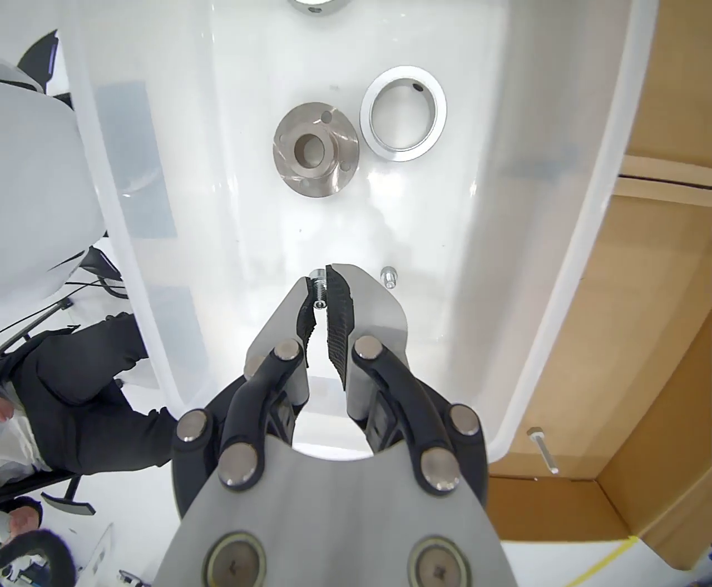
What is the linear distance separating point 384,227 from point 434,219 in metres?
0.035

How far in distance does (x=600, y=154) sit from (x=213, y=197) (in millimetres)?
216

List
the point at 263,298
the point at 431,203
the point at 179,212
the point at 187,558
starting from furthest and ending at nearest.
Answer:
the point at 263,298 → the point at 431,203 → the point at 179,212 → the point at 187,558

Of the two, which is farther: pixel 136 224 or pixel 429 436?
pixel 136 224

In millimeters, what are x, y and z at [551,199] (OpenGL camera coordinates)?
(86, 35, -104)

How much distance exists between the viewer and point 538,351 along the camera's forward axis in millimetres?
110

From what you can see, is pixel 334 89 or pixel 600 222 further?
pixel 334 89

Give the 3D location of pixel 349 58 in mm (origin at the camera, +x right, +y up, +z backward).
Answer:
(5, 133, -152)

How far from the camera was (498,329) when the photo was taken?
14.4cm

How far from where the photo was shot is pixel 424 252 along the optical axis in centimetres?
19.5

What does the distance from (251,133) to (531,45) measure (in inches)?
6.55

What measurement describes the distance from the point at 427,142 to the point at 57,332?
1.083 metres

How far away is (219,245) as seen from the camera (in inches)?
8.36

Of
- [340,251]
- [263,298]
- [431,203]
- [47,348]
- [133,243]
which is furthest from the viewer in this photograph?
[47,348]

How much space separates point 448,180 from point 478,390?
0.443 ft

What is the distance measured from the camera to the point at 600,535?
0.747ft

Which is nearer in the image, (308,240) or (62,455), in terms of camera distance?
(308,240)

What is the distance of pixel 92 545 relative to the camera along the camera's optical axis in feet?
9.665

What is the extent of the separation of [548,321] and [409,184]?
116 mm

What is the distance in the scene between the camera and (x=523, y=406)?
12.2 cm

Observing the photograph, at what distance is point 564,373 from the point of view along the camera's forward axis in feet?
0.727

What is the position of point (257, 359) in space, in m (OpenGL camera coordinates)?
(-0.027, -0.024, -0.086)

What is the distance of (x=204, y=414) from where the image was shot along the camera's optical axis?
72 mm
